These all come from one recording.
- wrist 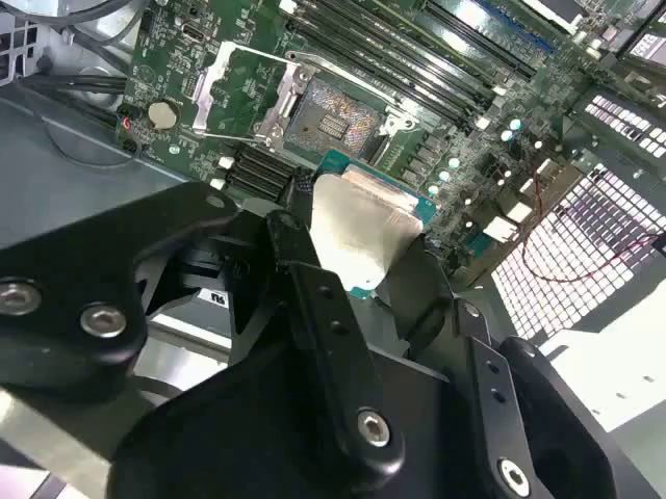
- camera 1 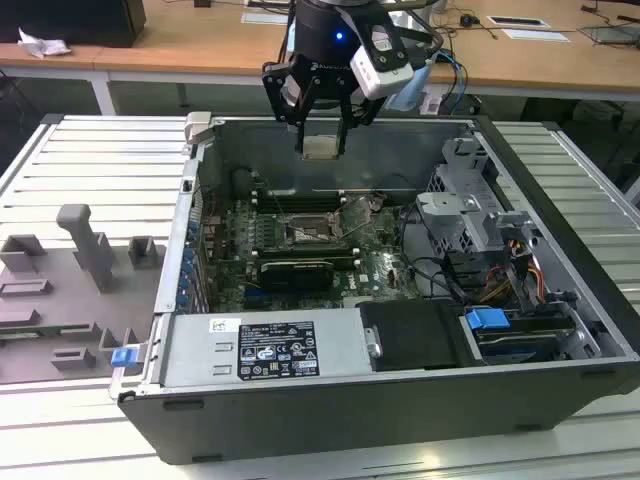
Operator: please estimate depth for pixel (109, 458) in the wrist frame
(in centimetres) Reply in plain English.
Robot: The depth is 5 centimeters.
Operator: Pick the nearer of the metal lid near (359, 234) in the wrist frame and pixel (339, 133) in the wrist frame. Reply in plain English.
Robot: I'd say the metal lid near (359, 234) in the wrist frame.
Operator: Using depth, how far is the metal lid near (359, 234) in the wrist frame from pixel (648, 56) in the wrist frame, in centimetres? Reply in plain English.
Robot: Close to 22 centimeters.
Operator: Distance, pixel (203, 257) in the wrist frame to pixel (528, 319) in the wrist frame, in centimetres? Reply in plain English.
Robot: They're about 25 centimeters apart.
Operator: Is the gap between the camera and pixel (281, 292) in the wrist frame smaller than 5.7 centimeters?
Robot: nope
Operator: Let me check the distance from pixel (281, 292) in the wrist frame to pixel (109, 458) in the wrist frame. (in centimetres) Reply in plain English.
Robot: ~4 centimeters
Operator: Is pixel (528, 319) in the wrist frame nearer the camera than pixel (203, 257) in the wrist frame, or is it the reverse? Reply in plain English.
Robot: Pixel (203, 257) in the wrist frame.
